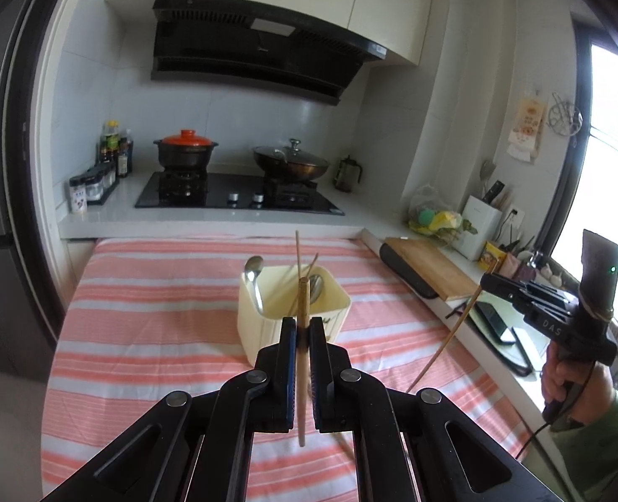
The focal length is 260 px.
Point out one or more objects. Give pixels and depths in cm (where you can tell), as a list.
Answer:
- cream plastic utensil box (294, 309)
- steel spoon (254, 275): 42.1 cm

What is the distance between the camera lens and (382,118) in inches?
44.42

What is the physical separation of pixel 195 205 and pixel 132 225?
221 mm

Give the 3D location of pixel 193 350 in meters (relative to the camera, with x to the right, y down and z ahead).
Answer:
(-0.196, 0.169, 0.386)

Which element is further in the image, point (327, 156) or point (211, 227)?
point (327, 156)

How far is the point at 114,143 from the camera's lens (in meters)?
0.78

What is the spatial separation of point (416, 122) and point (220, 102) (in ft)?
2.88

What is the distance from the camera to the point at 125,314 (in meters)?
0.40

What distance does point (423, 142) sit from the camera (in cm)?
95.5

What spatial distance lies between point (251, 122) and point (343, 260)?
821 millimetres

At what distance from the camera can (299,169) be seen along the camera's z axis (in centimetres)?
92.4

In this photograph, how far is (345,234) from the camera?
0.92 m

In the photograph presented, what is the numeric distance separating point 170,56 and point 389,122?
101.1 cm

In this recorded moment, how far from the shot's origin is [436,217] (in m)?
0.94

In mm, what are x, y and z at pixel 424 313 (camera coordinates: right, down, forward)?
(319, 170, 651)

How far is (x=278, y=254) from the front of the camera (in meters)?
0.74

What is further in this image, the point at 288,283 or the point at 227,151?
the point at 227,151

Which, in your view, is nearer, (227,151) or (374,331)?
(374,331)
